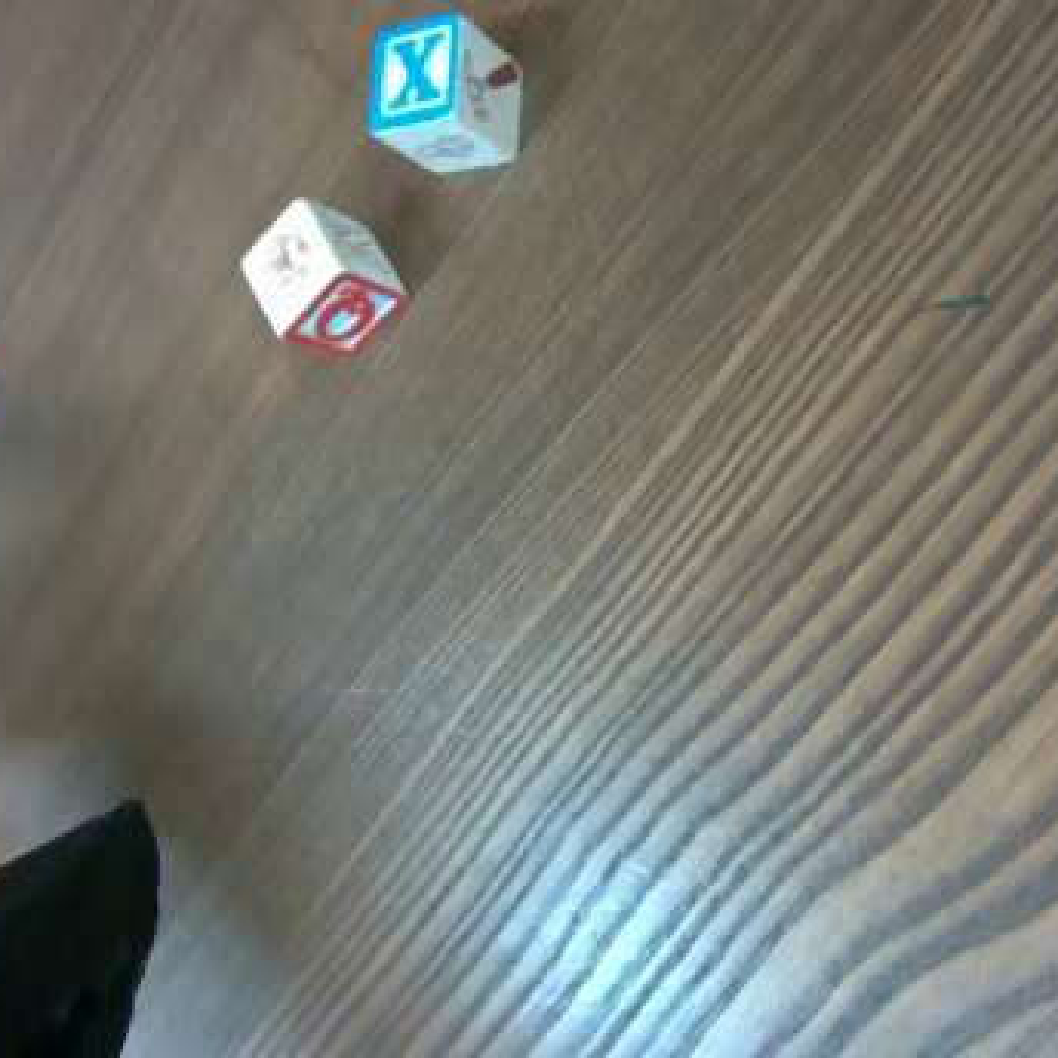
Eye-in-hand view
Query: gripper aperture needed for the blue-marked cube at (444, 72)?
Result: 4 cm
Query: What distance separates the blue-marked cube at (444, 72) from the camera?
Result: 26 cm
